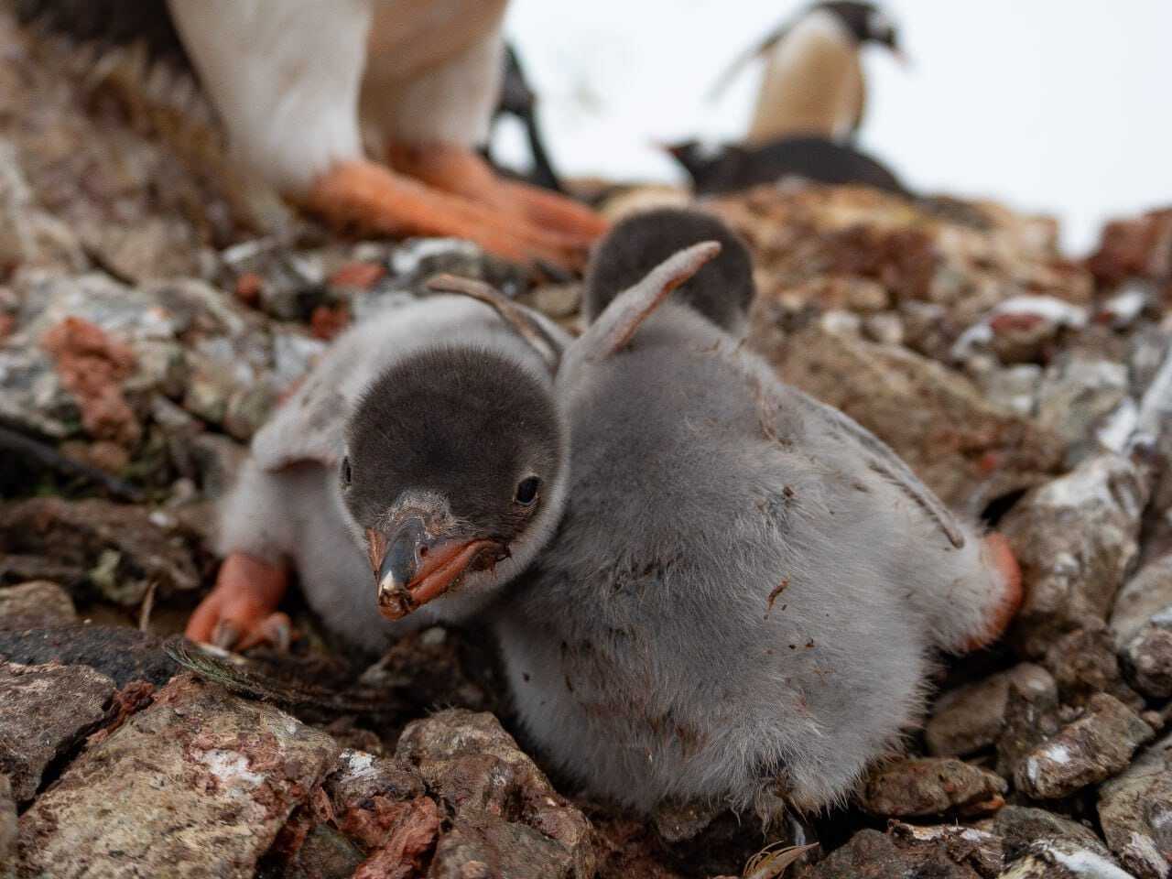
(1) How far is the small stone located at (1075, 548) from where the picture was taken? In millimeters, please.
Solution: 403 mm from the camera.
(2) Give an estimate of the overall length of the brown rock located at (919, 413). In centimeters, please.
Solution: around 9.1 cm
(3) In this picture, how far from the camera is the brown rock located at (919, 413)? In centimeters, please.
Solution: Close to 45.6 cm.
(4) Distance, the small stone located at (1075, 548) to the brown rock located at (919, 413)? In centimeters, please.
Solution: My estimate is 6.9 cm.
